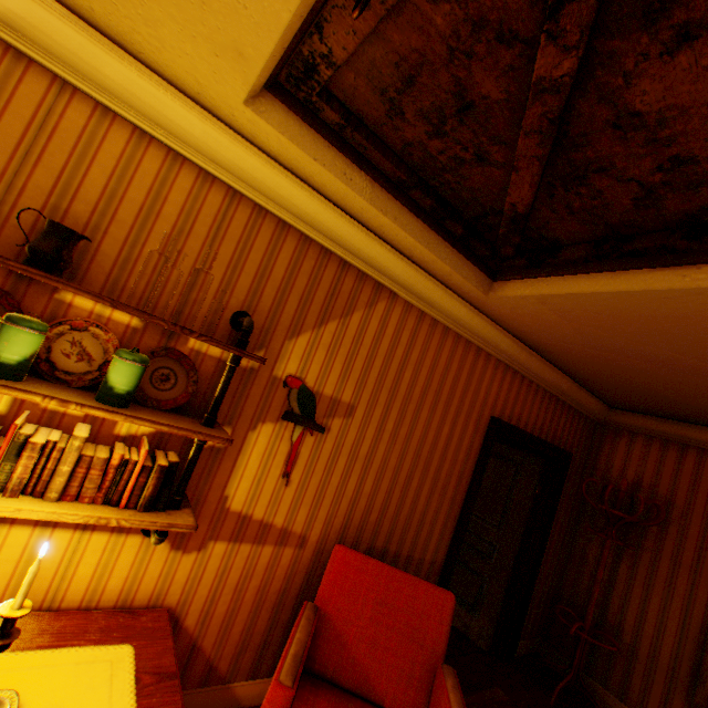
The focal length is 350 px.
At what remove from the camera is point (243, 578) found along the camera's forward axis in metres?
2.24

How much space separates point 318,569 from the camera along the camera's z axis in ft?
8.32

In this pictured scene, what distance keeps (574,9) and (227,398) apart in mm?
2147

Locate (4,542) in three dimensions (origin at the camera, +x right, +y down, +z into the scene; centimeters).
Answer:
(-158, 85, 160)

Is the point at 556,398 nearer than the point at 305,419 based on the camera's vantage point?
No

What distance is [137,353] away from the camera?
1597 millimetres

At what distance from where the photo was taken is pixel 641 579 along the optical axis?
3.91 metres

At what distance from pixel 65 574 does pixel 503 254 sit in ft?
10.1

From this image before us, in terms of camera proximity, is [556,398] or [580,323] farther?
[556,398]

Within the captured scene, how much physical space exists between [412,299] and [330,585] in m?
2.04

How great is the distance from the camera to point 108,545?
1822 millimetres

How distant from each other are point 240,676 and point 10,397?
2.17 m

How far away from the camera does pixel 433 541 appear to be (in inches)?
125

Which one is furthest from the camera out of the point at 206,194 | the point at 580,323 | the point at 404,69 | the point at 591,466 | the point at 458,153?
the point at 591,466

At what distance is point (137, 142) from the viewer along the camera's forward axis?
1.72 meters

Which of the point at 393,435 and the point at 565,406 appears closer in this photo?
the point at 393,435

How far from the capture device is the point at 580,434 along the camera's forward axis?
4.52m

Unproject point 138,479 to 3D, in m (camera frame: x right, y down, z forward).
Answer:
(-0.99, 0.58, 1.63)

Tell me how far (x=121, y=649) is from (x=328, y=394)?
1.62 meters

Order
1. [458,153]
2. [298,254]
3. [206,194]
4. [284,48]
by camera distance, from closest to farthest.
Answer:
[284,48], [458,153], [206,194], [298,254]

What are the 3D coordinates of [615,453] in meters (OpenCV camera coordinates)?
(3.33, 1.26, 4.50)

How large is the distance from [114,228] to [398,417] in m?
2.18

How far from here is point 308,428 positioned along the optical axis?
237cm
